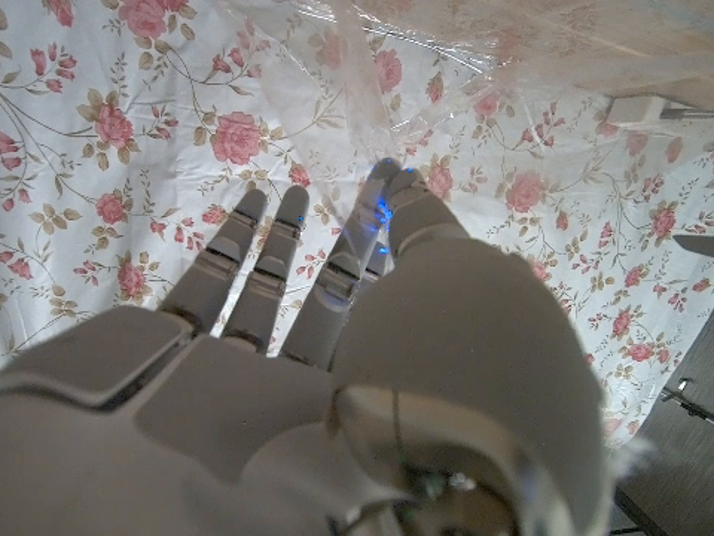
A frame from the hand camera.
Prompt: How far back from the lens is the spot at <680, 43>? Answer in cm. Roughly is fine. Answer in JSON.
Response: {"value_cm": 46}

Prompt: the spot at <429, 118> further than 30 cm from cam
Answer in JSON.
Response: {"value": true}

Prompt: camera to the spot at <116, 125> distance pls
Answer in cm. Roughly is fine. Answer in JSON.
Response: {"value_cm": 51}

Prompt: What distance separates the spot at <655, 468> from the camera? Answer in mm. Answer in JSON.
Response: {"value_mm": 1762}

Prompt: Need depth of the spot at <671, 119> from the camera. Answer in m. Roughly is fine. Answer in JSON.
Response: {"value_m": 0.70}

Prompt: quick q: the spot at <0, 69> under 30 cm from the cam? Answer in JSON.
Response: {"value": false}

